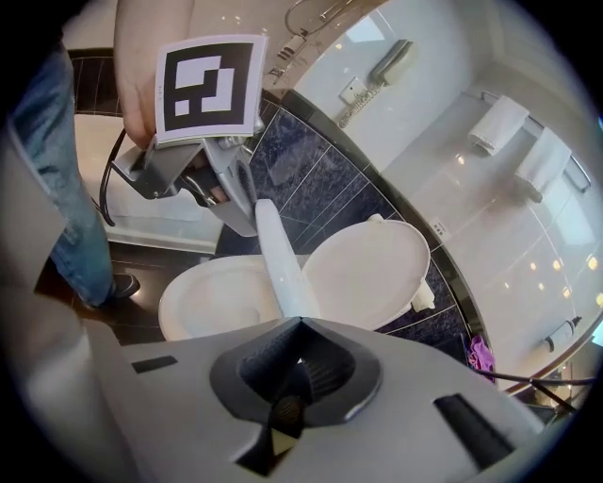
Could you estimate how far the point at <382, 318> is from the camera?
A. 36.8 cm
B. 57.2 cm
Answer: A
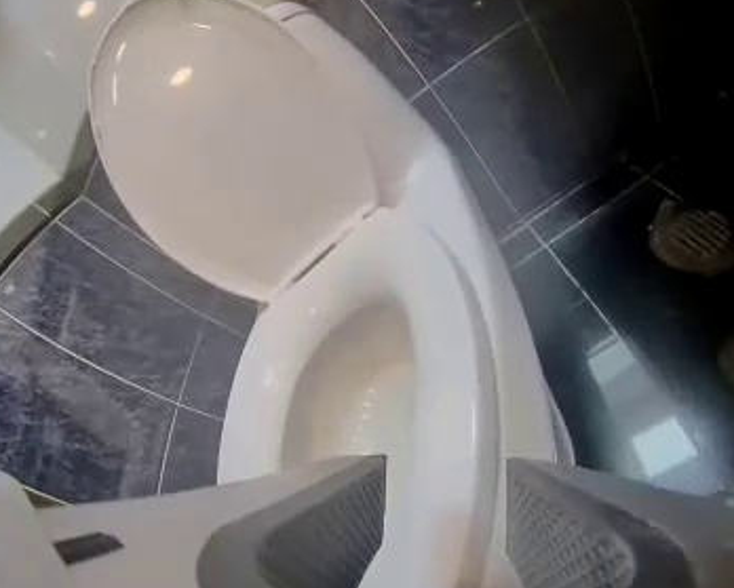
Could you estimate how far the point at <268, 327> is from the camera?
A. 44.7 cm
B. 71.5 cm
Answer: A
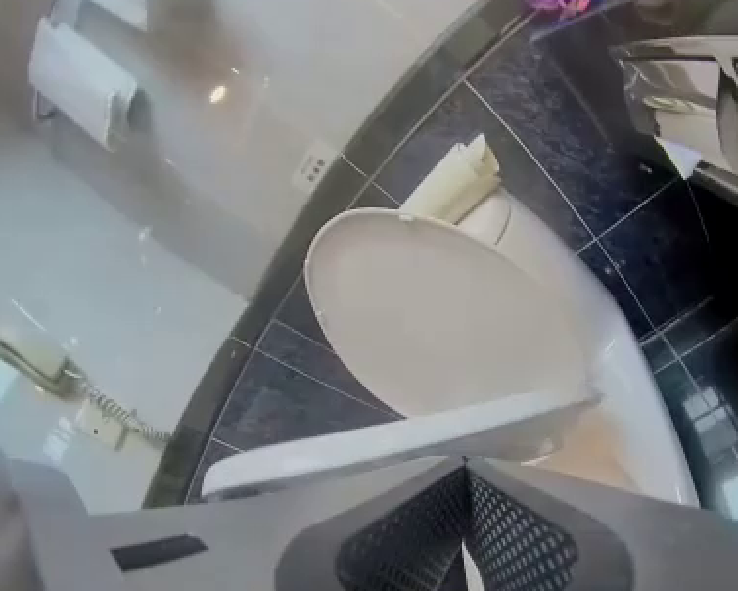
Could you estimate how far the point at <623, 435> is from the camera?
A. 27.6 cm
B. 16.9 cm
Answer: A
